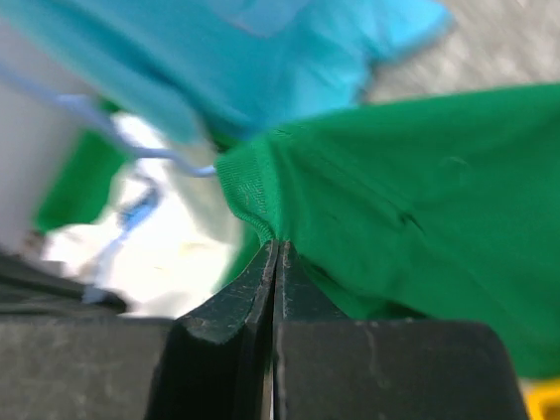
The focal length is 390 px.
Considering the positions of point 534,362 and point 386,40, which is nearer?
point 534,362

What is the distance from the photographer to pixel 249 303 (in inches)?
3.42

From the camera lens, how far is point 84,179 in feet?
2.180

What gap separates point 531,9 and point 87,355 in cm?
61.8

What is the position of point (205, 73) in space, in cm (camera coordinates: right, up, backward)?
(-9.2, 16.8, -48.0)

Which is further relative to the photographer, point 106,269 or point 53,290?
point 106,269

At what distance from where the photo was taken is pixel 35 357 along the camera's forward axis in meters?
0.033

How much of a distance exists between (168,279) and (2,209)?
0.334 metres

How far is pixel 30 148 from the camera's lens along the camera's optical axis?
2.062 ft

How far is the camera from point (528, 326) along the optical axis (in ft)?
1.054

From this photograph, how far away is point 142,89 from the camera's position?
393 millimetres

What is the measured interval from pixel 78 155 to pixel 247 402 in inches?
26.43

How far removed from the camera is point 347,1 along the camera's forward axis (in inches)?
22.43

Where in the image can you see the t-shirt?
[444,195]

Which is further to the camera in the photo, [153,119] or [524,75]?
[524,75]

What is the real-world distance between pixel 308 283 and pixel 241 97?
483mm

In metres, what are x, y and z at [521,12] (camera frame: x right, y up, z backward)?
(0.310, 0.253, -0.480)

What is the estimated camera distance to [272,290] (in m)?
0.098
